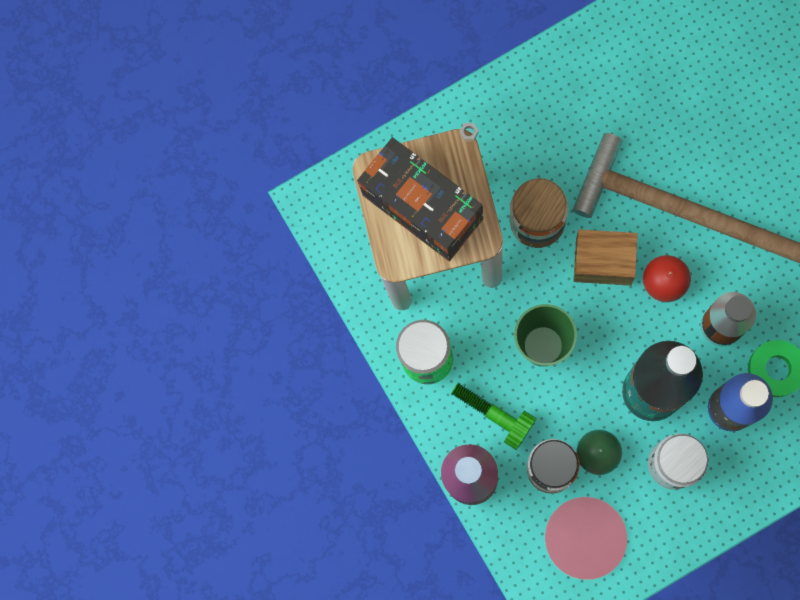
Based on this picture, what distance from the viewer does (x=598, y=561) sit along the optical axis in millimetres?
1784

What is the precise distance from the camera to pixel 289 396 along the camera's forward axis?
8.575ft

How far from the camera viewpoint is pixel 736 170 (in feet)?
6.110

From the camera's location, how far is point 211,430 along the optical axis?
2613 millimetres

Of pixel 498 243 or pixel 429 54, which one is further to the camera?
pixel 429 54

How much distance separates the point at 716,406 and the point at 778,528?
865 mm

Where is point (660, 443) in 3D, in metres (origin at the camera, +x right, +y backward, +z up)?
(0.314, -1.728, -0.173)

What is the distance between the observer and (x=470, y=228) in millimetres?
1625

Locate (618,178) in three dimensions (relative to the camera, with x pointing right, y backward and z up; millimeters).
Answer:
(282, -1845, 157)

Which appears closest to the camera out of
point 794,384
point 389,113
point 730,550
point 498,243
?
point 498,243

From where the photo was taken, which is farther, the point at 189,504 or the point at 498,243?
the point at 189,504

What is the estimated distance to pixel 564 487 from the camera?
5.626ft

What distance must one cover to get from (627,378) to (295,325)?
0.999m

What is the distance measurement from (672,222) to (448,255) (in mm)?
384

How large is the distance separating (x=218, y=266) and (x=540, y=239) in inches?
39.44

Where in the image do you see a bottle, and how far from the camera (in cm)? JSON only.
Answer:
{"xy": [728, 319], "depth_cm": 171.2}

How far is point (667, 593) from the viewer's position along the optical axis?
250.7cm

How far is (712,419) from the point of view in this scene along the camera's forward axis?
70.87 inches
